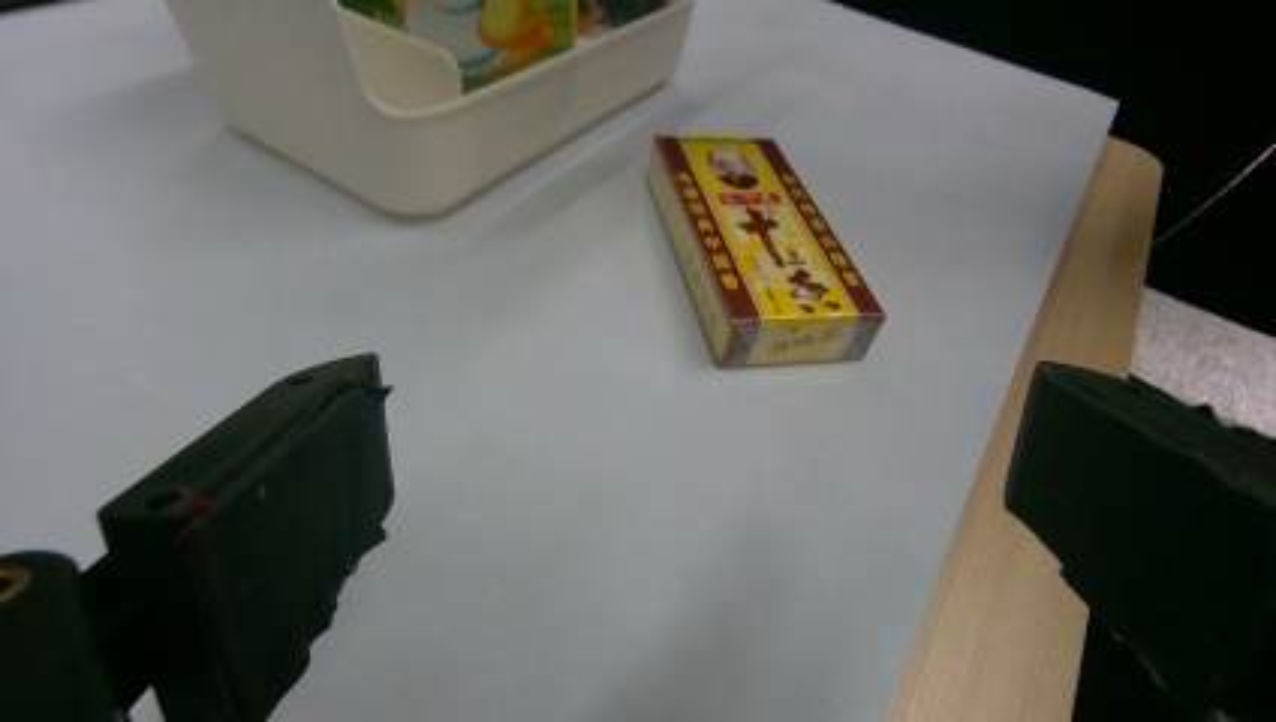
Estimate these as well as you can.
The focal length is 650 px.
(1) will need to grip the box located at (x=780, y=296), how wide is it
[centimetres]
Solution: Around 6 cm.
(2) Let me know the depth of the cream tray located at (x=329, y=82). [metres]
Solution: Around 0.22 m.
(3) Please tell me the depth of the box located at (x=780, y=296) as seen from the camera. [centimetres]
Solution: Around 23 cm.
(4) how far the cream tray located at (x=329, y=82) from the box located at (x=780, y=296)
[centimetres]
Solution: Around 17 cm.
